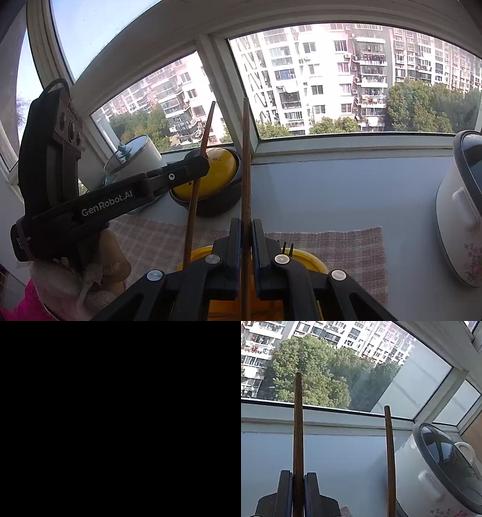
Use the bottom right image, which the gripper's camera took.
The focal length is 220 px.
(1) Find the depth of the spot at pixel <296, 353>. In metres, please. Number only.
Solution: 0.422
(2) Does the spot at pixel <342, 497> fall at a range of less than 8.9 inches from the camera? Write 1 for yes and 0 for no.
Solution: 0
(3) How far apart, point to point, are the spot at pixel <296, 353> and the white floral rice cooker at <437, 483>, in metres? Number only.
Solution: 0.370
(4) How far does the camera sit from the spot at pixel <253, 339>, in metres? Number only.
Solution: 0.344
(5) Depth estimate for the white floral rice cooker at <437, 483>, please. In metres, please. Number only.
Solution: 0.394
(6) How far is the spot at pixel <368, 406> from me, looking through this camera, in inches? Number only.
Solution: 27.6
